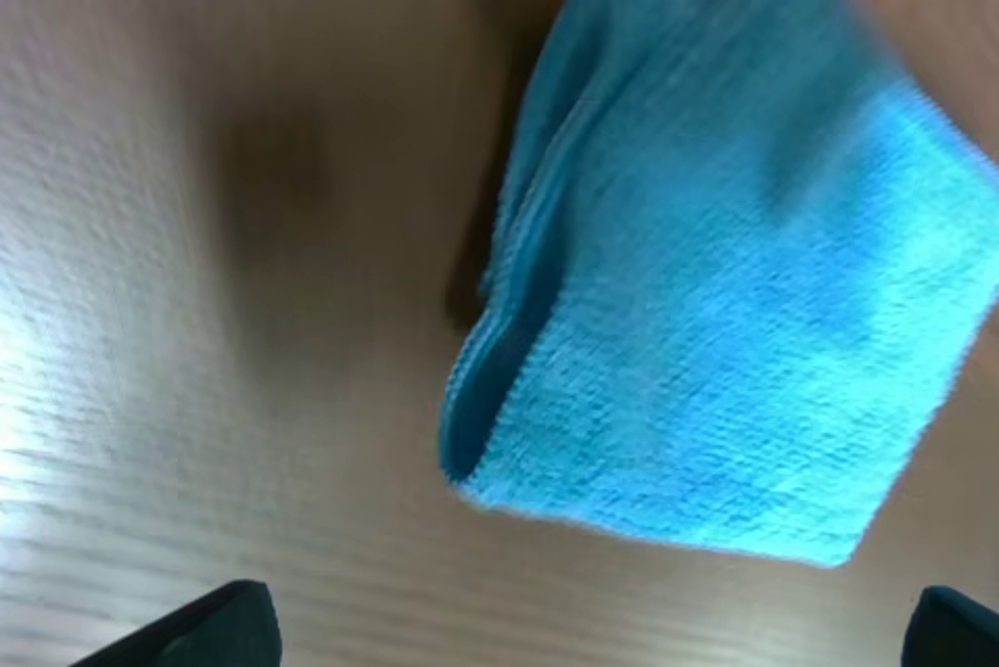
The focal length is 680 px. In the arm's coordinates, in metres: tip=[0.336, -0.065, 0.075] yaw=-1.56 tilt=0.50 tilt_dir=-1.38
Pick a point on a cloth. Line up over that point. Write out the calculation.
Cloth: pixel (768, 233)
Spot straight below the gripper: (464, 470)
Offset right in the image ≈ 0.066 m
Offset up in the image ≈ 0.043 m
Image right, in the arm's axes = (cos(yaw), sin(yaw)) = (cos(-1.56), sin(-1.56)) = (0.011, -1.000)
Image up, in the arm's axes = (-sin(yaw), cos(yaw)) = (1.000, 0.011)
Move = offset right * image right + offset up * image up = 0.066 * (0.011, -1.000) + 0.043 * (1.000, 0.011) = (0.044, -0.066) m
Goal = tip + move = (0.336, -0.065) + (0.044, -0.066) = (0.380, -0.131) m
Length of the move = sqrt(0.044^2 + (-0.066)^2) = 0.079 m
Lined up before moving (within 0.02 m)? 0.079 >= 0.02, so no
